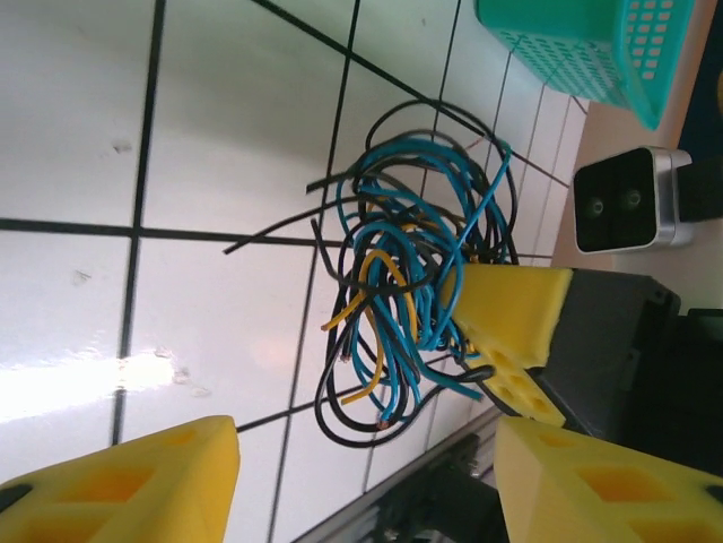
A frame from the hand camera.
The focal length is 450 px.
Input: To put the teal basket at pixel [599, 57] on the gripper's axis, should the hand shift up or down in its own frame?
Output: Up.
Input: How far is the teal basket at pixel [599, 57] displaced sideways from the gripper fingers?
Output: 0.154 m to the right.
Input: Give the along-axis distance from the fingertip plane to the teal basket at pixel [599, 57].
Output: 0.255 m.
